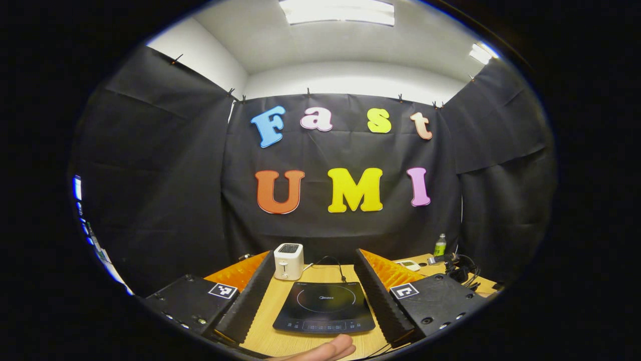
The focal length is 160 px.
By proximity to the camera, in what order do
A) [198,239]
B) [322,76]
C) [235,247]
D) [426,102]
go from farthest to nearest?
[322,76] → [426,102] → [235,247] → [198,239]

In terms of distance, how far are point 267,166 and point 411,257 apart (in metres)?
1.12

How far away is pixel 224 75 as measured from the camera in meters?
1.33

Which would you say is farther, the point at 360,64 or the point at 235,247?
the point at 360,64

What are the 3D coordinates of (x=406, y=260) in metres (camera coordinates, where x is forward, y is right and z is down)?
(0.703, 0.494, 0.499)

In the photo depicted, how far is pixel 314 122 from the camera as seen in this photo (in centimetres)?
104.6

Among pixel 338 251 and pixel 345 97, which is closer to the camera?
pixel 338 251

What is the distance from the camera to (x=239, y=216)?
0.87m

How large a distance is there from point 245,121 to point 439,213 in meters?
1.63

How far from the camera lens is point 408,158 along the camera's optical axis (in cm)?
94.6

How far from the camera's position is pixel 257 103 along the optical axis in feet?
3.61

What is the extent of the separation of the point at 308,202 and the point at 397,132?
821 millimetres

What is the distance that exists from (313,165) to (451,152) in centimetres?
108.3

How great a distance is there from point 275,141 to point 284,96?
49.2 centimetres

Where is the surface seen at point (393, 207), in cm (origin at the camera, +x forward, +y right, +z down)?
(90.6, 46.2, 17.2)

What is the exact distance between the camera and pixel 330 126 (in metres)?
1.03

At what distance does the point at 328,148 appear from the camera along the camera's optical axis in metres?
1.00

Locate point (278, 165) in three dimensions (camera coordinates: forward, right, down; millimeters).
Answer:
(984, -260, -127)

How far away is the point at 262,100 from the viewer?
3.631ft

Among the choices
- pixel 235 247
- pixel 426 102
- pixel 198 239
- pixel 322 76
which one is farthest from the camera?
pixel 322 76

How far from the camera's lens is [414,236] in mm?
863

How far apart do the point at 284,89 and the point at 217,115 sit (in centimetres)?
115.1

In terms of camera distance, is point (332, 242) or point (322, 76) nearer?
point (332, 242)
